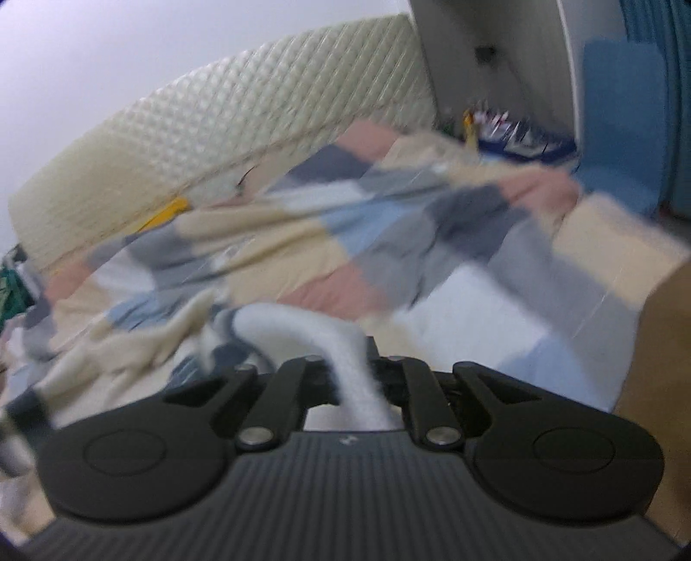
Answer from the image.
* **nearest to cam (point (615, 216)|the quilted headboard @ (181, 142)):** point (615, 216)
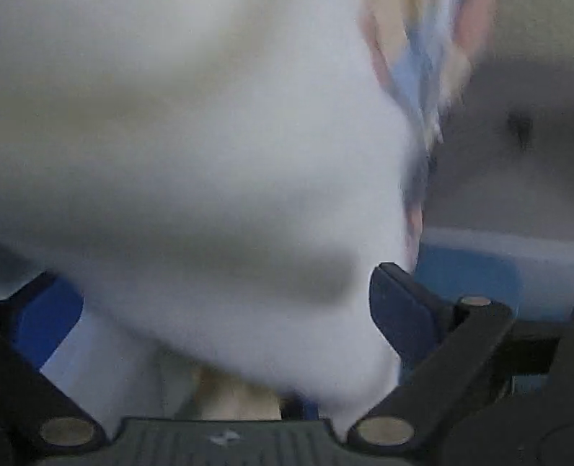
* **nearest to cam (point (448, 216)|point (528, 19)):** point (528, 19)
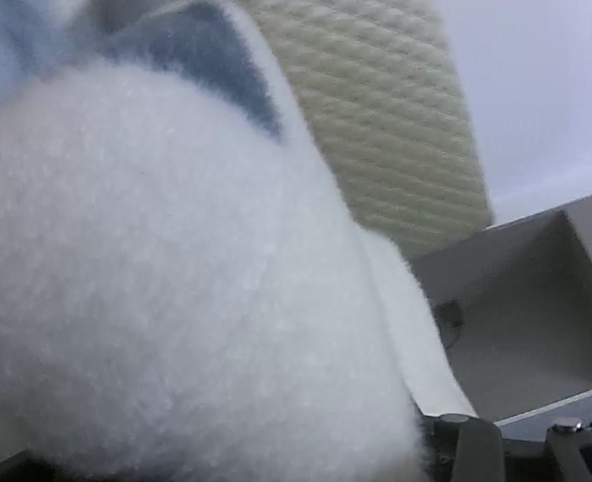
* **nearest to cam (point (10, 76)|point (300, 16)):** point (10, 76)
